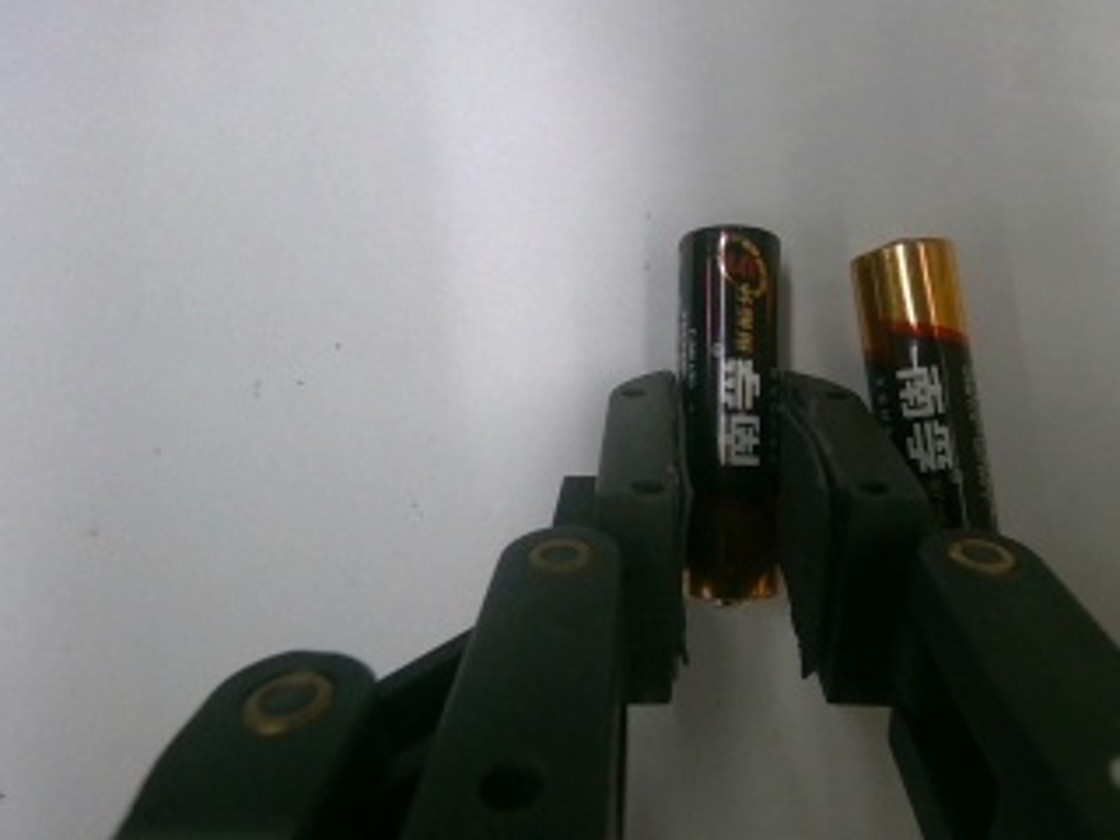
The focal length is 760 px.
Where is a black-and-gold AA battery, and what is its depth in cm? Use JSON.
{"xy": [908, 292], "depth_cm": 10.1}
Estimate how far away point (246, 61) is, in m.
0.113
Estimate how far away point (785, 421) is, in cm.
8.9
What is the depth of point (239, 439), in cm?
10.9
